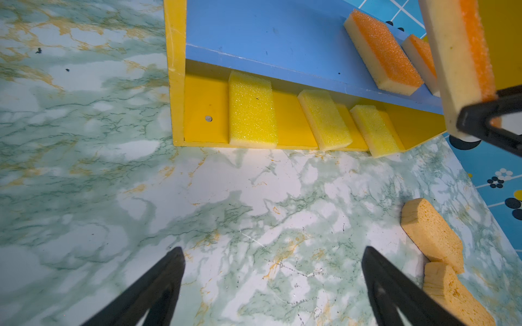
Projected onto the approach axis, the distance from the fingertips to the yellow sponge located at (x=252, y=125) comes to 0.19 meters.
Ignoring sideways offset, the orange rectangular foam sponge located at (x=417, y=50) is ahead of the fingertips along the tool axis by 0.30 meters.
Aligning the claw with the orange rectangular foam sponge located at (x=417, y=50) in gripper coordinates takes 0.26 meters to the right and 0.09 meters up.
